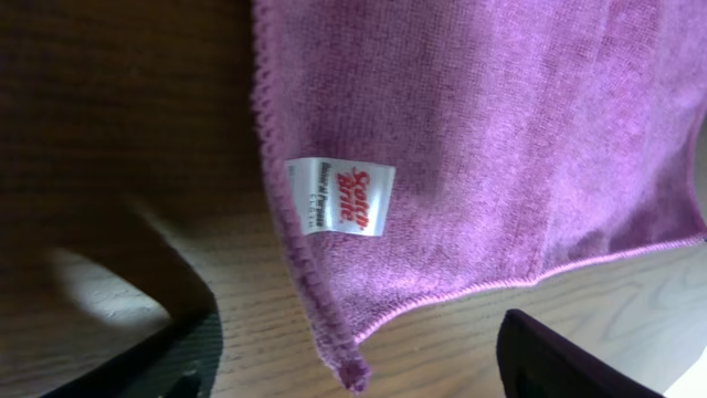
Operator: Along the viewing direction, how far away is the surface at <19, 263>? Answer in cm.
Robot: 6.9 centimetres
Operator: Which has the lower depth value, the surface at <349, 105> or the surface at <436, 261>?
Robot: The surface at <349, 105>
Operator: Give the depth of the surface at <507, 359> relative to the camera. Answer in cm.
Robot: 8.9 centimetres
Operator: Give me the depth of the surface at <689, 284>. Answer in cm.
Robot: 41.6 centimetres
